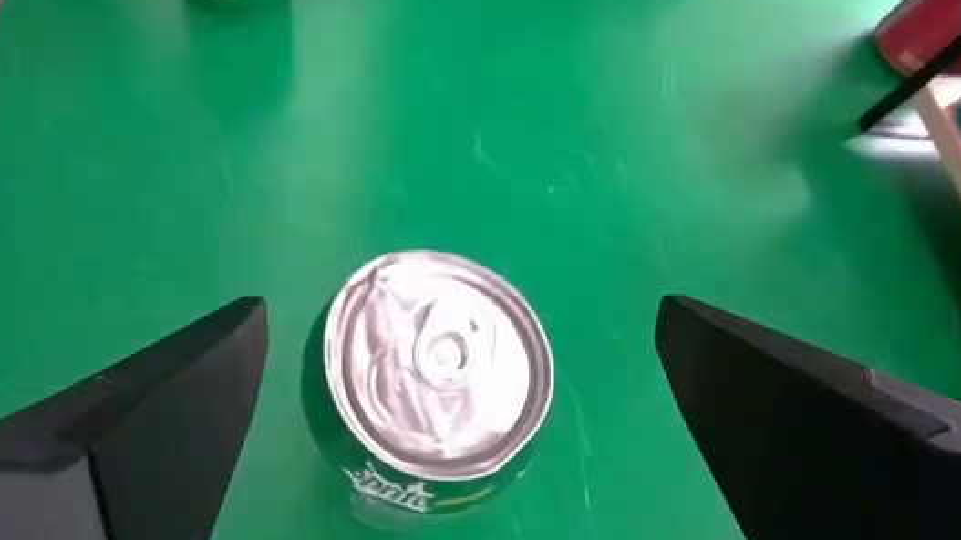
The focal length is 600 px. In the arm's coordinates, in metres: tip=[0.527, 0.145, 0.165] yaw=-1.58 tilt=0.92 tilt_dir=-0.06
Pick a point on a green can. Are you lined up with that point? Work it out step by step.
Green can: at (440, 363)
Going straight down, the gripper lands at: (455, 374)
Offset right in the image: about -0.004 m
Offset up in the image: about 0.002 m
Image right, in the arm's axes = (cos(yaw), sin(yaw)) = (cos(-1.58), sin(-1.58)) = (-0.009, -1.000)
Image up, in the arm's axes = (-sin(yaw), cos(yaw)) = (1.000, -0.009)
Move = offset right * image right + offset up * image up = -0.004 * (-0.009, -1.000) + 0.002 * (1.000, -0.009) = (0.002, 0.004) m
Goal = tip + move = (0.527, 0.145) + (0.002, 0.004) = (0.529, 0.149) m
Distance to move = sqrt(0.002^2 + 0.004^2) = 0.004 m
Lined up (within 0.02 m)? 0.004 < 0.02, so yes
